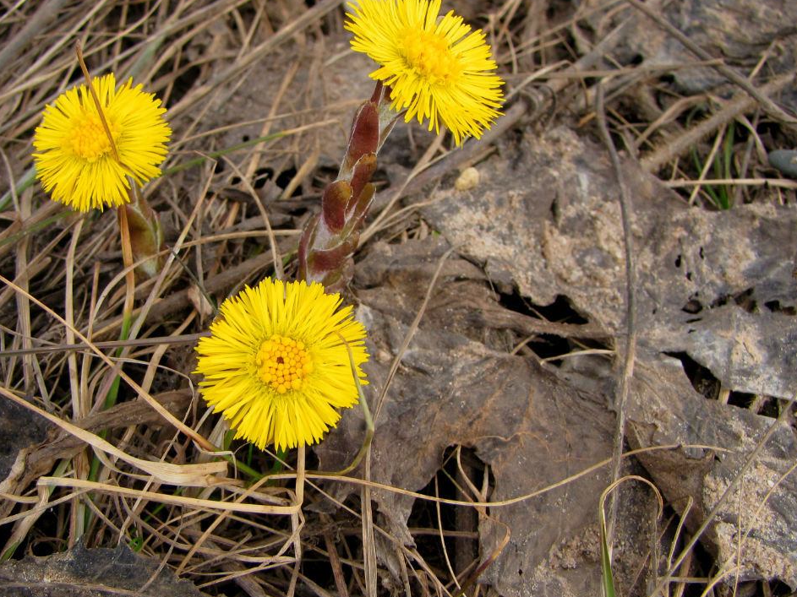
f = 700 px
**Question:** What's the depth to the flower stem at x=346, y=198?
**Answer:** 11.3 cm.

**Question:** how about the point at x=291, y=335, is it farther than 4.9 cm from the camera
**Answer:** Yes.

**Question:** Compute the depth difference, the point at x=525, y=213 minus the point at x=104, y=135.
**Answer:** 2.7 cm.

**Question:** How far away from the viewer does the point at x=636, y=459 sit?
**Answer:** 12.2 cm.

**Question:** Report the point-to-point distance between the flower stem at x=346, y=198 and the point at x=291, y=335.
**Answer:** 2.4 cm.

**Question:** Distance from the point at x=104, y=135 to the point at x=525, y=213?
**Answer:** 8.4 cm.

